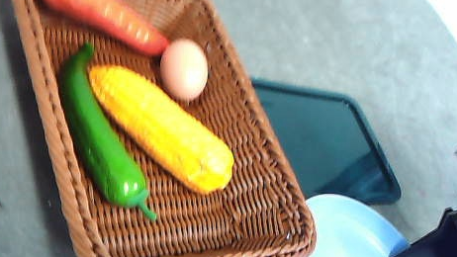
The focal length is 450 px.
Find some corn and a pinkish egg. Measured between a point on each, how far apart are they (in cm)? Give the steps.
Corn: at (163, 129), depth ≈ 34.8 cm
Pinkish egg: at (184, 68), depth ≈ 39.7 cm
Offset in the image plane ≈ 6.2 cm
Depth offset = 39.7 - 34.8 = 4.9 cm
Distance = sqrt(offset in the image plane^2 + depth offset^2) = sqrt(6.2^2 + 4.9^2) = 7.9 cm
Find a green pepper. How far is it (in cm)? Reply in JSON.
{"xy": [101, 141], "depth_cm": 32.0}
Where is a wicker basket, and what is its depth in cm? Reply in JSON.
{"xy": [271, 220], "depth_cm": 37.3}
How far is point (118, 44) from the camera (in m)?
0.427
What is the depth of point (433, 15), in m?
1.036
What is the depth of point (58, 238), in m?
0.316
